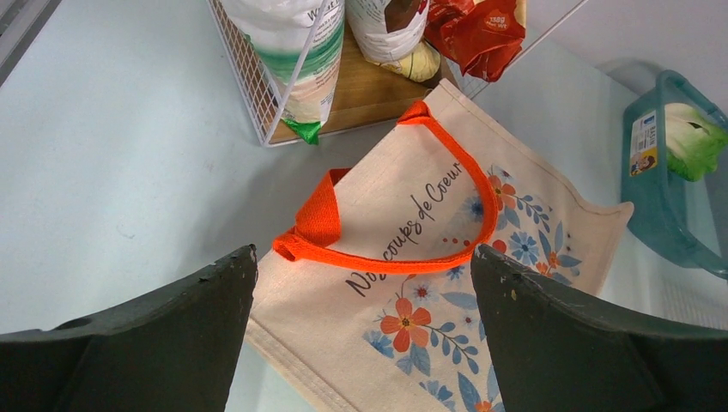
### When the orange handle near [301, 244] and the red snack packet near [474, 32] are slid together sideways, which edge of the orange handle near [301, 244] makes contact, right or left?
right

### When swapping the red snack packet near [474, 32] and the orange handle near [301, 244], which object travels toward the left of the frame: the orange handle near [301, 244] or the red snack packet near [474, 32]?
the red snack packet

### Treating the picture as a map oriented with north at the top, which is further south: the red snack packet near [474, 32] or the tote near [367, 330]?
the tote

